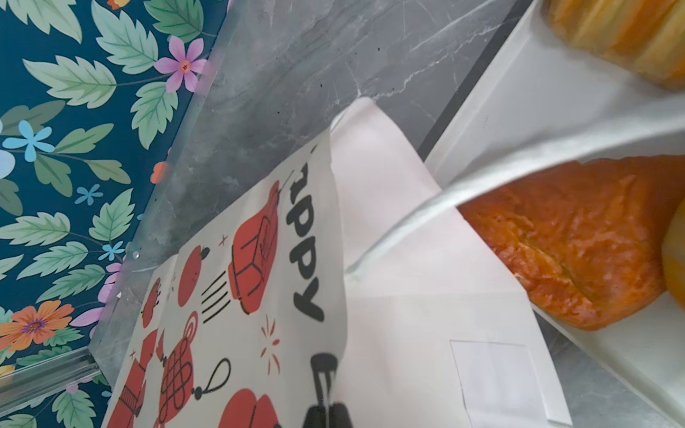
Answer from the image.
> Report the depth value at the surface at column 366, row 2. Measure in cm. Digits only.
29.4
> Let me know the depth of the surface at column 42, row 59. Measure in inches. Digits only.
11.4
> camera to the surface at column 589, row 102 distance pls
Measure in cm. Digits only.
22.7
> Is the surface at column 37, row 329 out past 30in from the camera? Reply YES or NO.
NO
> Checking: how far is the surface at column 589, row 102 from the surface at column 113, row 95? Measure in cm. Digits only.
40.2
